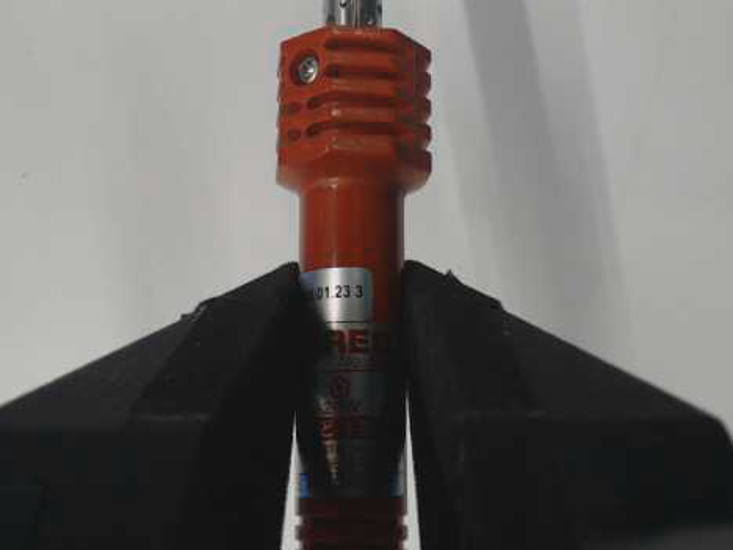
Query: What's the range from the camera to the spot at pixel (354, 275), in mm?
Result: 150 millimeters.
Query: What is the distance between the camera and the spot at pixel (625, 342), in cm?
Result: 22.0 centimeters.
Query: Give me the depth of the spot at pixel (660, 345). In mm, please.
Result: 221 millimeters.
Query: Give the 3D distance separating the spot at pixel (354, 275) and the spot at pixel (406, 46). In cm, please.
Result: 3.7 centimeters.
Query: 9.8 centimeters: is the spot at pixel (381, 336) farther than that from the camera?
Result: Yes.
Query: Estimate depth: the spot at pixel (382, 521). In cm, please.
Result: 14.1 centimeters.
